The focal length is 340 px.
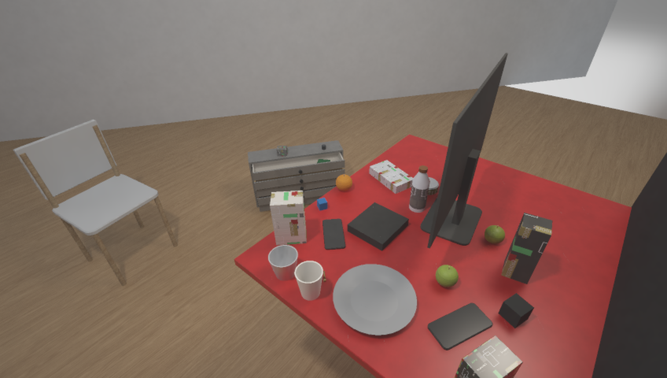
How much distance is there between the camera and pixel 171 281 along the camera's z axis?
6.976ft

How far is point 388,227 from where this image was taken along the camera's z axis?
3.779 ft

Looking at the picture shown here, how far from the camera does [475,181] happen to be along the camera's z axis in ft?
4.643

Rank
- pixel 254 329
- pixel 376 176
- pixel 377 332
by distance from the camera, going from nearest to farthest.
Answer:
1. pixel 377 332
2. pixel 376 176
3. pixel 254 329

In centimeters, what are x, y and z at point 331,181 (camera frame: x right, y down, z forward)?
(-1.5, -5.7, 259.1)

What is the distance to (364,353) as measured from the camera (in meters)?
0.839

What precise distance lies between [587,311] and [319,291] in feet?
2.389

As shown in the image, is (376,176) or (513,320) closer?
(513,320)

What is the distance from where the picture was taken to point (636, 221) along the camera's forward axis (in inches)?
42.61

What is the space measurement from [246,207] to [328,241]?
5.565 feet

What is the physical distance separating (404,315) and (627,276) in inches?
23.16

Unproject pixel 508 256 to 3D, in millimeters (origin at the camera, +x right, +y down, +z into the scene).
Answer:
(508, 195, 994)

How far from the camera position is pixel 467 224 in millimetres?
1191

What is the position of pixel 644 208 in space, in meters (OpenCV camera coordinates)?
(0.969, 0.060, 1.065)

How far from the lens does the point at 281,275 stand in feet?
3.277

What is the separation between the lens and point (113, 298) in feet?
6.661

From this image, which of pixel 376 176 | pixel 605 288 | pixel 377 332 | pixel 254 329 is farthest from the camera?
pixel 254 329

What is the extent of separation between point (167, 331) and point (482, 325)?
1.664 meters

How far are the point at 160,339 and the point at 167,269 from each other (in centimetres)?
49.9

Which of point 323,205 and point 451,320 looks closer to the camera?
point 451,320

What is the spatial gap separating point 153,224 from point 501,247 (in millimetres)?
2382

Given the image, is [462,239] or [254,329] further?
[254,329]

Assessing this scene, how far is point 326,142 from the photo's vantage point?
104.98 inches
